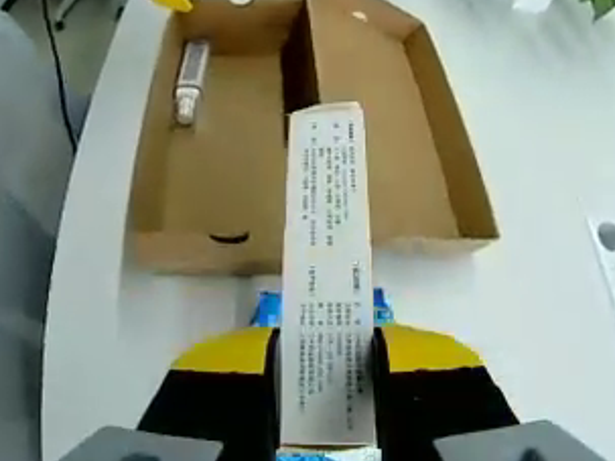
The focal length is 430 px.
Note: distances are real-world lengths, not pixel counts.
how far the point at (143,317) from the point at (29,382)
The vector from the point at (143,317) to the point at (29,382) has a length of 142 mm.
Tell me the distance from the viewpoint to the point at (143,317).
Seen from the camera, the point at (143,317) lies at a depth of 356 mm.
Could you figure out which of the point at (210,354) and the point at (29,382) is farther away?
Of the pair the point at (210,354) and the point at (29,382), the one farther out is the point at (29,382).
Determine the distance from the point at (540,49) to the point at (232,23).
A straight line from the point at (540,49) to the point at (232,23) would be 468 mm long.
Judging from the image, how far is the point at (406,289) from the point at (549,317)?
distance from the point at (406,289) to the point at (549,317) is roughly 151 mm
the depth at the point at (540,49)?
The scene depth at the point at (540,49) is 550 mm.
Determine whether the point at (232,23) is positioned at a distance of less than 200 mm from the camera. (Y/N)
N.
